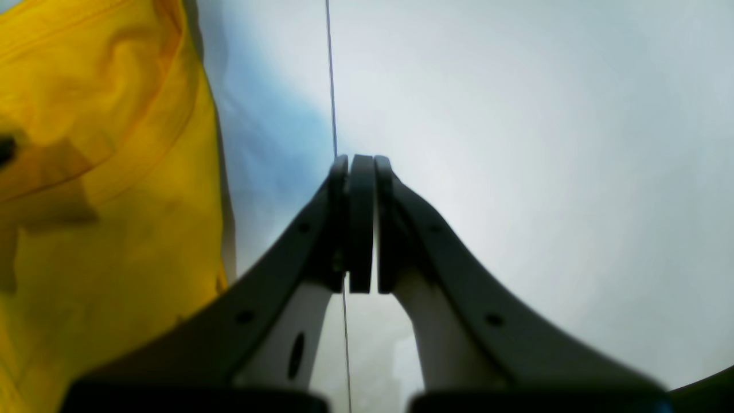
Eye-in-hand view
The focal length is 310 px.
How far is the surface at (420, 230) away from the surface at (246, 64) in mm? Leave out the unit. 150
Distance of the t-shirt at (104, 172) relative to the table at (516, 114) in mm? Leave out the unit. 236
camera to the t-shirt at (104, 172) distance pls
(Unit: mm) Leave out the unit. 164
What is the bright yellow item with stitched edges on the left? A piece of cloth
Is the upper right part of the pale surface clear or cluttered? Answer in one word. Clear
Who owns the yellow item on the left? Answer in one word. Unknown
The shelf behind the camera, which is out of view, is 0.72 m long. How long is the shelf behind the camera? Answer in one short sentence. The shelf is 0.72 m long.
